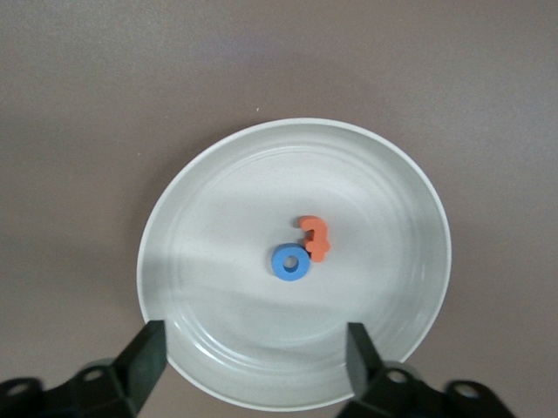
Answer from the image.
does the camera sit more than 30 cm from the beige plate at (218, 225)
Reply YES or NO.
NO
Distance from camera to the spot at pixel (320, 183): does it exceed 40 cm? Reply YES or NO.
NO
Let me know the depth of the spot at pixel (438, 214). Answer in centimetres.
21.2 cm
Is the separation between the spot at pixel (498, 48) and the camera under 54 cm? Reply YES or NO.
YES
How far away does the spot at pixel (442, 179) sit from the point where this was shot in centimetres?
23.2 cm
What distance is the spot at pixel (46, 151) from the camera at in centimetres?
19.8 cm
Is the spot at pixel (273, 369) more than 11 cm from where the picture was taken? Reply YES or NO.
YES
